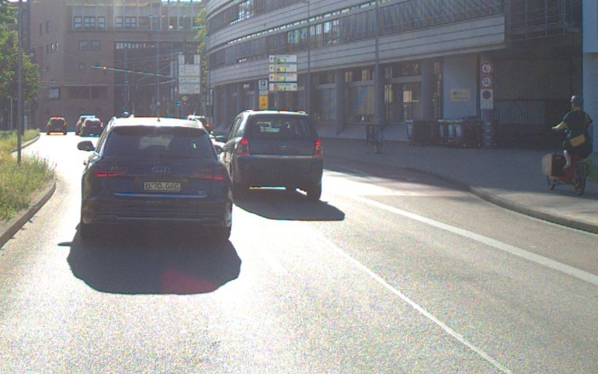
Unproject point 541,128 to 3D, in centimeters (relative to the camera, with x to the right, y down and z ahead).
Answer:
(1232, -288, 5468)

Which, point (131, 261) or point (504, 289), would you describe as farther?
point (131, 261)

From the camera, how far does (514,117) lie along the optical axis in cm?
5482

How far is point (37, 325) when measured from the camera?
25.7 feet

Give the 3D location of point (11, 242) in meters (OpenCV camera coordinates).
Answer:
(-3.42, 0.65, 12.24)

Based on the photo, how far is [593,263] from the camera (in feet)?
40.0

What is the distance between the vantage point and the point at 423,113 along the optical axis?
55.4 meters

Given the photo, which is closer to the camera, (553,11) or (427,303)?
(427,303)

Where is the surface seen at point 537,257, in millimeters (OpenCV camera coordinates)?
(2762, 771, 12568)

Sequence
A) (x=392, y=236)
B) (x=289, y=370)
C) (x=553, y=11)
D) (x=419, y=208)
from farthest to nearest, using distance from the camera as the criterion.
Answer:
(x=553, y=11) > (x=419, y=208) > (x=392, y=236) > (x=289, y=370)

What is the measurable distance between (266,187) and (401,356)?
12194 mm

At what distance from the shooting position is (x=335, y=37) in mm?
65612

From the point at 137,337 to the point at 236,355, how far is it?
841mm

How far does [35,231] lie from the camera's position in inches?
537

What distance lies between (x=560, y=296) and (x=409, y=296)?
4.57 ft

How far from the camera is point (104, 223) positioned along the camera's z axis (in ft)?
37.4

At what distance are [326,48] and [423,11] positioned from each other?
13.5 m

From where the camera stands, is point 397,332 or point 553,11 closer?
point 397,332

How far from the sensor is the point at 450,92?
5503cm

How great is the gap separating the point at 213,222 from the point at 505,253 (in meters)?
3.68

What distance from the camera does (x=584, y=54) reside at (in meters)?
44.0

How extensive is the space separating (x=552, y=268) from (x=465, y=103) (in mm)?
44068

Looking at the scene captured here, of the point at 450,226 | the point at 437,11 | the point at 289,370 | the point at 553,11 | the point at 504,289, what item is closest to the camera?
the point at 289,370
